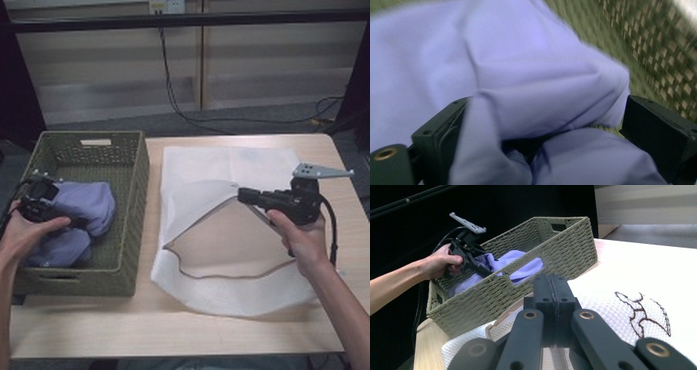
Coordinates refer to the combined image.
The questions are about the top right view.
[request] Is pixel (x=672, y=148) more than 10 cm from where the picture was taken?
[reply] no
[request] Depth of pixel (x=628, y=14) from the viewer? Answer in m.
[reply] 0.173 m
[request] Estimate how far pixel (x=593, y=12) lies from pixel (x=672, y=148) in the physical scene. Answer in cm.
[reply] 17.5 cm
